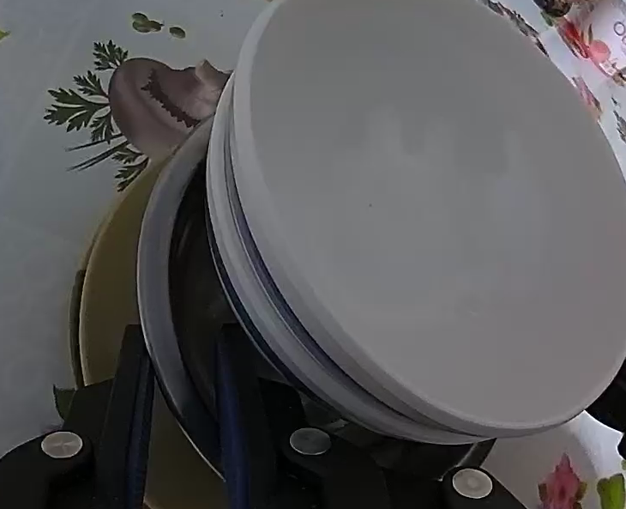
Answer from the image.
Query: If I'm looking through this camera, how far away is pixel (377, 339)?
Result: Its depth is about 0.086 m.
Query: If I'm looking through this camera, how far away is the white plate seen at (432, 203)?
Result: Its depth is about 0.117 m.
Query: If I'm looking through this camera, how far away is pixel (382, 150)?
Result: Its depth is about 0.113 m.
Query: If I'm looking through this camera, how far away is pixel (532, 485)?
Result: Its depth is about 0.252 m.
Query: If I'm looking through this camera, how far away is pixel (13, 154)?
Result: Its depth is about 0.163 m.
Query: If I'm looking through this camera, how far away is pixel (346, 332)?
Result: Its depth is about 0.083 m.
